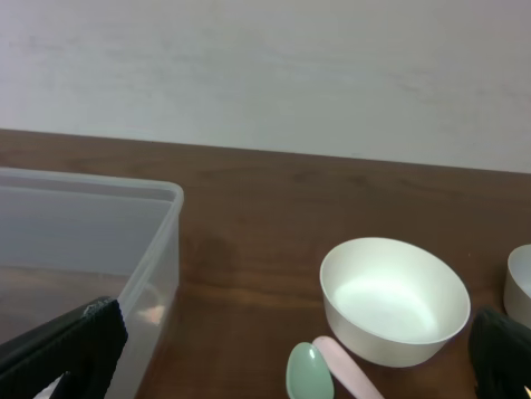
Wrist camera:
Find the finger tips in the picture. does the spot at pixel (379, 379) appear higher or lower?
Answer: Lower
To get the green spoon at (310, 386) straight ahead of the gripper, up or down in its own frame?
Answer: Down
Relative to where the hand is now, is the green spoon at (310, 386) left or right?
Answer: Right
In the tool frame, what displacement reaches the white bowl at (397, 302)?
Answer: Right 9.8 centimeters, down 15.7 centimeters, forward 19.7 centimeters
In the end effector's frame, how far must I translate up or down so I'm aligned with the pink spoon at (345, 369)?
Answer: Down 15.7 centimeters
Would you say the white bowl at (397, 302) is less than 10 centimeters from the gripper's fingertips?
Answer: No
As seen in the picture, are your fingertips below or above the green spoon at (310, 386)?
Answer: Above
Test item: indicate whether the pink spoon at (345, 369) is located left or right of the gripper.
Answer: Right
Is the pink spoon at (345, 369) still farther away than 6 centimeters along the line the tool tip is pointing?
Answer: Yes
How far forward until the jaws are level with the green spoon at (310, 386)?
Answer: Approx. 10.7 centimeters
